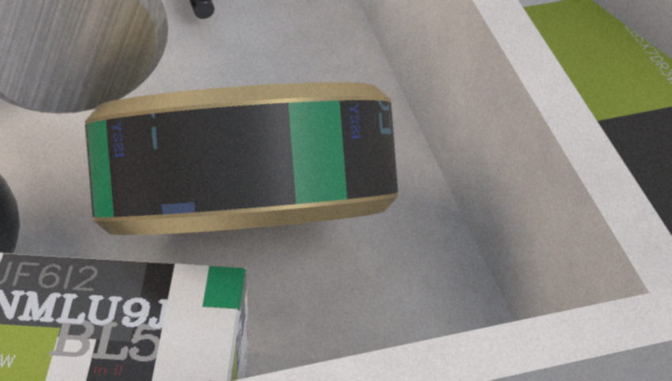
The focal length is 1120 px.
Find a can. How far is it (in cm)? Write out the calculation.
Location: (241, 157)
Opposite edges: (89, 169), (393, 145)
Apparent size = √((393 − 89)² + (169 − 145)²) = 305 px
Physical size ≈ 8.1 cm
Distance from the camera = focal length × physical size / apparent size = 1120 × 8.1 / 305 = 29.7 cm
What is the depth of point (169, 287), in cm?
28.4
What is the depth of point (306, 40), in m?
0.416
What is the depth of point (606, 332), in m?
0.235
